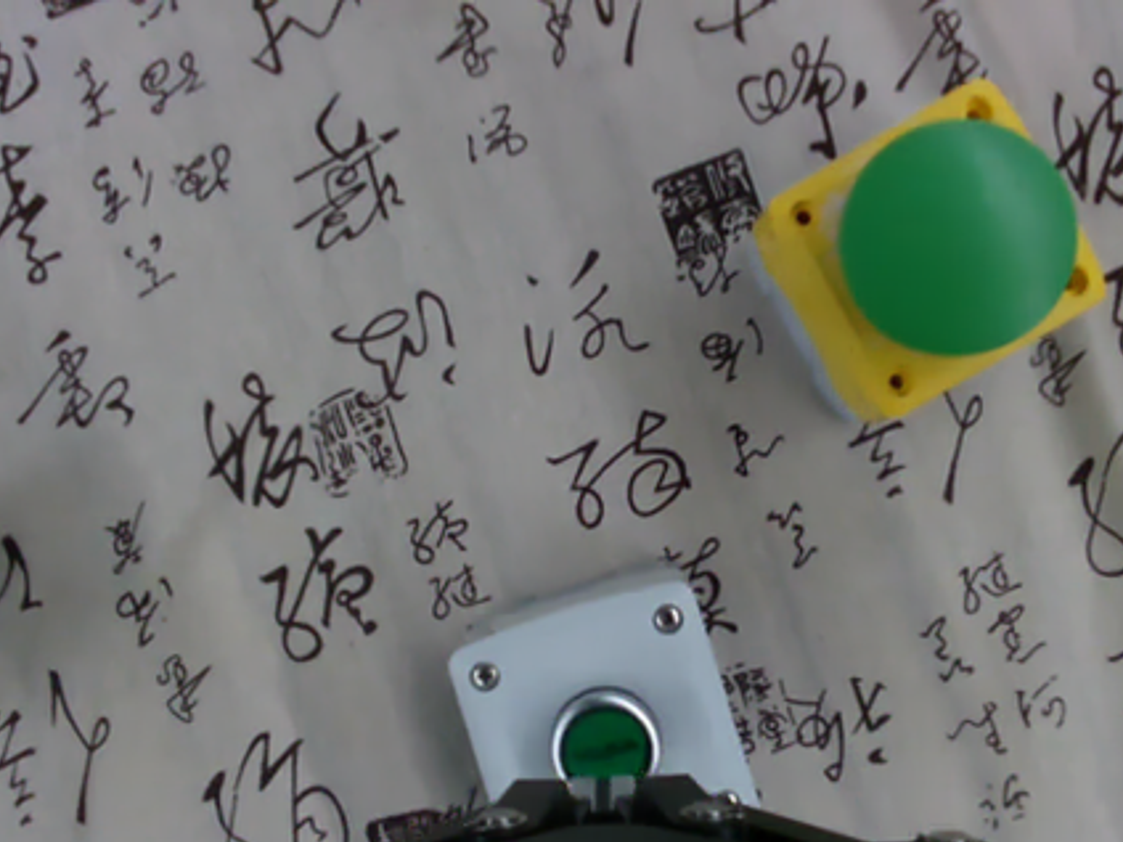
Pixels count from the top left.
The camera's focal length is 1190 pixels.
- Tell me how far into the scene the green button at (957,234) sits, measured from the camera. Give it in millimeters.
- 301 millimeters
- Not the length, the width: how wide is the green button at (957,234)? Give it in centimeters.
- 5.9 centimeters
